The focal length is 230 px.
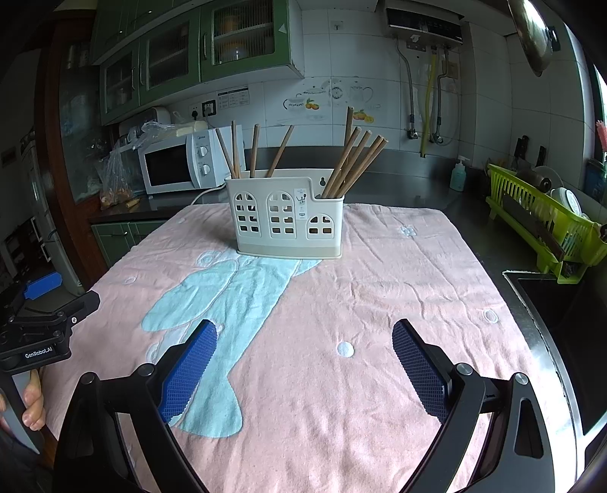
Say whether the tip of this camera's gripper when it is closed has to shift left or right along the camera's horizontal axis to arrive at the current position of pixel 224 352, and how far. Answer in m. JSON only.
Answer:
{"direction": "left", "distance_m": 0.094}

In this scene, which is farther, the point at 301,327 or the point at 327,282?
the point at 327,282

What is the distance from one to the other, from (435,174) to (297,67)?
822 millimetres

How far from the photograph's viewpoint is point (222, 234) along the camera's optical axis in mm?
502

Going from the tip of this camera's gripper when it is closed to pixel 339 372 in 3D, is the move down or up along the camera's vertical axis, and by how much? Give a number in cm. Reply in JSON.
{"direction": "down", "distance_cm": 8.6}

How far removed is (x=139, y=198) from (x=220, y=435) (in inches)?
44.64

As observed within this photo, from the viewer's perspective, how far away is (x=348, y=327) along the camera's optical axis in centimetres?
27.8

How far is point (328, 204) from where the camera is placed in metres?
0.354

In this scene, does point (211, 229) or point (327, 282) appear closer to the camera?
point (327, 282)

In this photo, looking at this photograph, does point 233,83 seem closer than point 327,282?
No

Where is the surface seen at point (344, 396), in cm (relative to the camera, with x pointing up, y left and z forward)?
(-13.8, -4.1, 20.2)

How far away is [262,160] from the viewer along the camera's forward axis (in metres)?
1.122

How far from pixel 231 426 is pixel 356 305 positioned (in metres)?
0.217

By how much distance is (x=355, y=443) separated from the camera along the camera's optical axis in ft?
0.518

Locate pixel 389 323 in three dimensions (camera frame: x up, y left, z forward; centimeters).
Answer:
(-8.3, -11.0, 27.4)

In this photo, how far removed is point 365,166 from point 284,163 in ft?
2.955

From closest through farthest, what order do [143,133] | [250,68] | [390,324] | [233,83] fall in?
[390,324]
[250,68]
[143,133]
[233,83]

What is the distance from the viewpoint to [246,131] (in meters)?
1.052

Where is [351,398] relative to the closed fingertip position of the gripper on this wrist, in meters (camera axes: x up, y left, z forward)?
(-0.103, -0.048, 0.070)

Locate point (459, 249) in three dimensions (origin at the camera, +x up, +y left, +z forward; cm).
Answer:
(1.8, -33.3, 41.5)

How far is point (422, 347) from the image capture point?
7.6 centimetres

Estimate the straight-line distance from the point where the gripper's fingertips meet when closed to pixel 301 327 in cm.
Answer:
16.2

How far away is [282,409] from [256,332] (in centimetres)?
10.8

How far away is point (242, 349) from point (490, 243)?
2.039 ft

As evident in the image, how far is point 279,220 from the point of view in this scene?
37.8 cm

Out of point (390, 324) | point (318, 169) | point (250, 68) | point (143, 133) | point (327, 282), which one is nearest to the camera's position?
point (390, 324)

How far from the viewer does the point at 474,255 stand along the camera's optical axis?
0.399m
